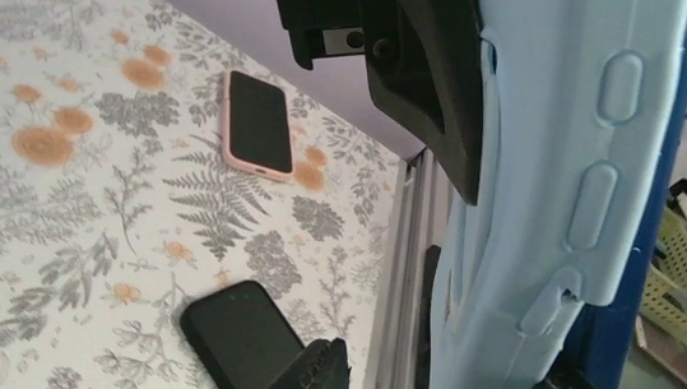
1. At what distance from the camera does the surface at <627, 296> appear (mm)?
74 millimeters
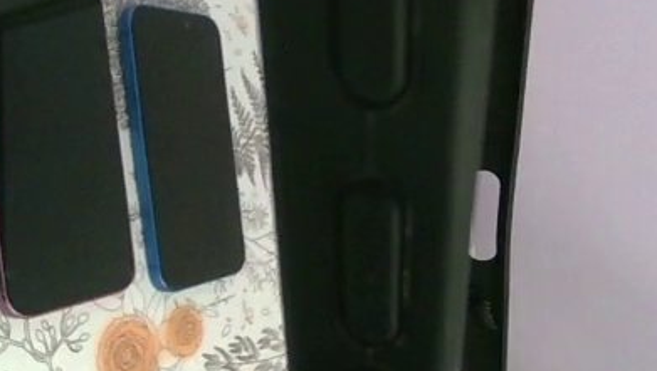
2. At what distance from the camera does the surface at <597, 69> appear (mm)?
775 millimeters
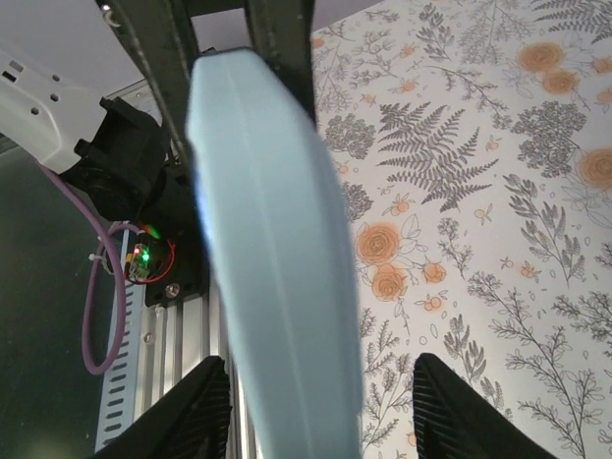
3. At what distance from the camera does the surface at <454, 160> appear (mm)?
391 millimeters
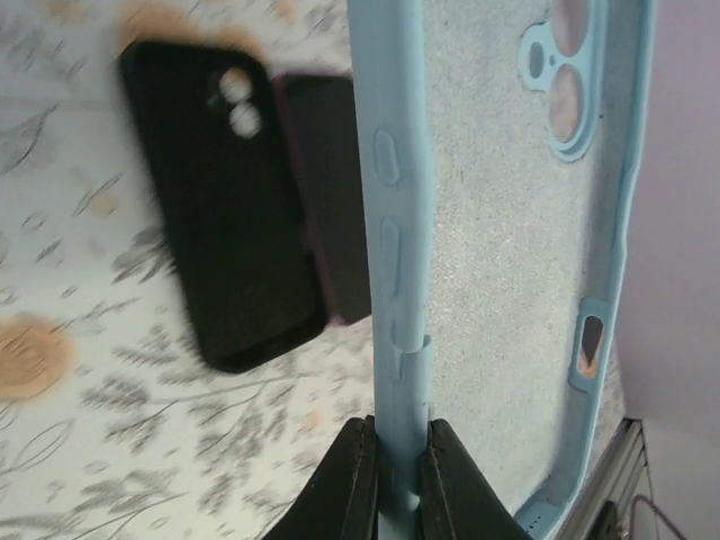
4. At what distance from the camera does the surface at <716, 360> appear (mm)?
686 millimeters
